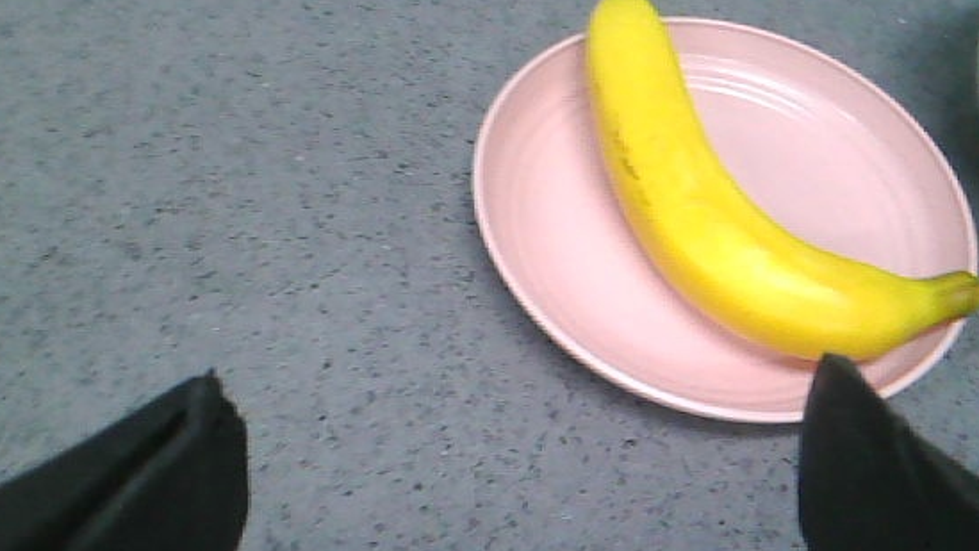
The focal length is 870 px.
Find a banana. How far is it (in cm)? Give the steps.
Location: (783, 293)
Opposite edges: (588, 83), (899, 345)
Size in pixels = sqrt((899 - 588)^2 + (345 - 83)^2) = 407 px
True size: about 15.2 cm
Distance = focal length * true size / size in pixels = 870 * 15.2 / 407 = 32.5 cm
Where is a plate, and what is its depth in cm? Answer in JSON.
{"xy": [826, 152], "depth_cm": 38.3}
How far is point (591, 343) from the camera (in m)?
0.309
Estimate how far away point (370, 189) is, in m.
0.349
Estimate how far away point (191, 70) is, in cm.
37.5
